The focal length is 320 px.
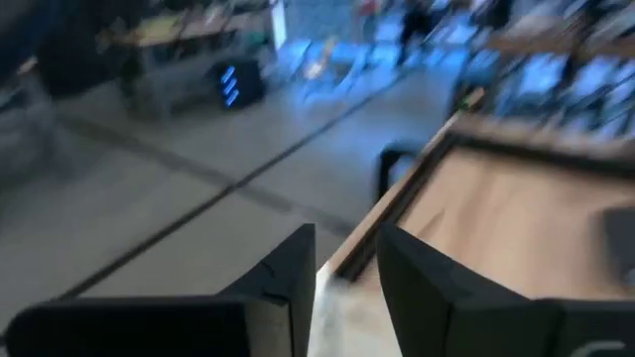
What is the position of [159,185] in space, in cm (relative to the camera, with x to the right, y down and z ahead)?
(-112.9, 3.1, 225.2)

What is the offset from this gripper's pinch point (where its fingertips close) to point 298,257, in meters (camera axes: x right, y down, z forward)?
(-0.015, -0.001, -0.031)

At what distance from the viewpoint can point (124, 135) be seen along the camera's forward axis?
10.005 feet

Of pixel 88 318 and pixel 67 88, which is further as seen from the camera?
pixel 67 88

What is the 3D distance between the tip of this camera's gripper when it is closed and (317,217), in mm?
1741

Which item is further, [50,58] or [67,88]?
[67,88]

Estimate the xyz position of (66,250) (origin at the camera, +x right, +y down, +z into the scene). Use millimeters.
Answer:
(-1388, 378, 1746)

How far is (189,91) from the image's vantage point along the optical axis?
12.095 feet

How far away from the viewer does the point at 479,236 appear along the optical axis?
1.380 feet

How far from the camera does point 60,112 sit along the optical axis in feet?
11.80

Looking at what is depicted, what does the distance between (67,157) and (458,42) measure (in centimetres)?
392.7

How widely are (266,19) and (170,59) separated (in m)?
1.37

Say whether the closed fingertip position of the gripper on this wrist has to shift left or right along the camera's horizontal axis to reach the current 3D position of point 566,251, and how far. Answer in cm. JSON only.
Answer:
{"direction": "right", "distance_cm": 29.0}

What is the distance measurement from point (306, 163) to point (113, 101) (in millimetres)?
2916

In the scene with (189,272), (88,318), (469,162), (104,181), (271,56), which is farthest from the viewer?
(271,56)

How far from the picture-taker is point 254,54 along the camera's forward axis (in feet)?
11.82

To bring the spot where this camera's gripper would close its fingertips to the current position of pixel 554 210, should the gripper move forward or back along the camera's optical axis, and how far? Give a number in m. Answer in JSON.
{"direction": "forward", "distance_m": 0.345}

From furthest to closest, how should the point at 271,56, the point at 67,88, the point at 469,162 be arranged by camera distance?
1. the point at 271,56
2. the point at 67,88
3. the point at 469,162

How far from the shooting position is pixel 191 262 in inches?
63.40

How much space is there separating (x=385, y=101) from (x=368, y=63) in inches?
38.02

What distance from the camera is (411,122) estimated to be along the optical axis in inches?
114.72

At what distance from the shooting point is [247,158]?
2.53 m

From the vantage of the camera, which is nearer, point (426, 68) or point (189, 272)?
point (189, 272)

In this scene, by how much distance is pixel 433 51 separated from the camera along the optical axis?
3.78 meters

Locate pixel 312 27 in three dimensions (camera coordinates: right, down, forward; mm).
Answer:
(-100, -2013, 4174)

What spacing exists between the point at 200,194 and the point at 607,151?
203.2 centimetres

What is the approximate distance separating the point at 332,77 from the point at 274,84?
789mm
